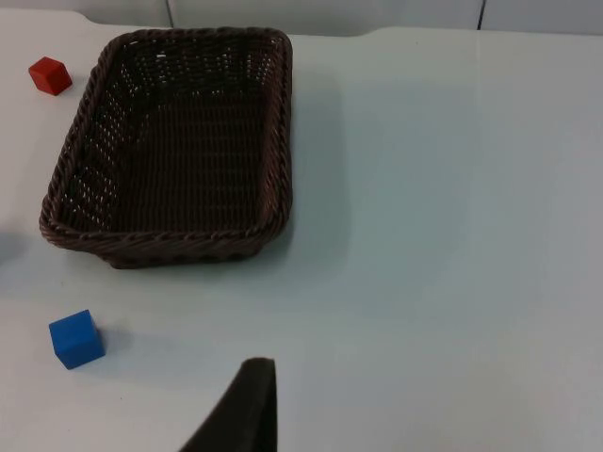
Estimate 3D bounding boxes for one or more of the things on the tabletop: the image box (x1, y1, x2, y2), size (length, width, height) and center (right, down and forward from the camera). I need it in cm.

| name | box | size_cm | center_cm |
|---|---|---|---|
| blue cube | [49, 310, 105, 369] | [3.1, 2.8, 2.7] | [-16.5, 8.7, 42.7] |

